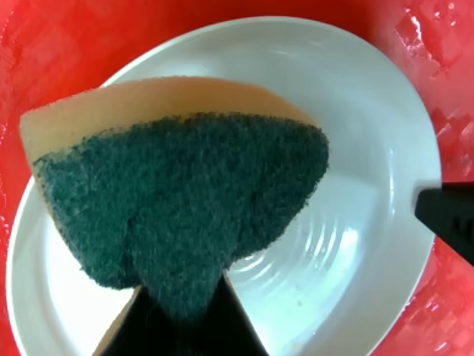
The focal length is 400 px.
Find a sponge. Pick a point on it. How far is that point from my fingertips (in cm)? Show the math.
Where the fingertips would meet: at (184, 290), depth ≈ 9.5 cm
Sponge: at (180, 160), depth ≈ 7.2 cm
Ahead = object depth − fingertip depth = 7.2 − 9.5 = -2.3 cm
Right of the fingertips ≈ 0.0 cm
Down from the fingertips ≈ -3.2 cm
Distance = √(ahead² + right² + down²) = √((-2.3)² + 0.0² + (-3.2)²) = 3.9 cm
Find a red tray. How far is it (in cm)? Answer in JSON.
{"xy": [10, 10], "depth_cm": 12.7}
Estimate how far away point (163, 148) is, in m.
0.071
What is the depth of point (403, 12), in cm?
17.4
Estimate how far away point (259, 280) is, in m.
0.190
